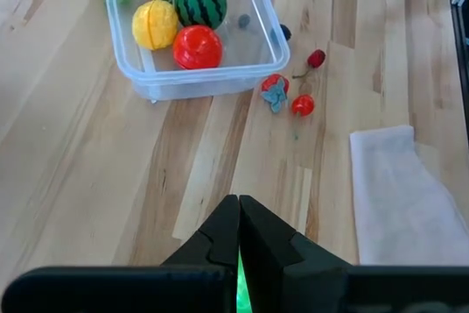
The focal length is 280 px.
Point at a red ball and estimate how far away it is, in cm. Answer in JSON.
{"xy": [196, 46], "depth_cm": 30.0}
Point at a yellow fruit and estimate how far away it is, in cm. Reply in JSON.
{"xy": [156, 17], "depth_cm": 30.4}
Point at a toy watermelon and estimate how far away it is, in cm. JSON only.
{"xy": [192, 13], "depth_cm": 30.9}
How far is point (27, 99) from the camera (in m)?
0.276
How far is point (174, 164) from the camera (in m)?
0.286
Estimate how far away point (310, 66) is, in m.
0.376
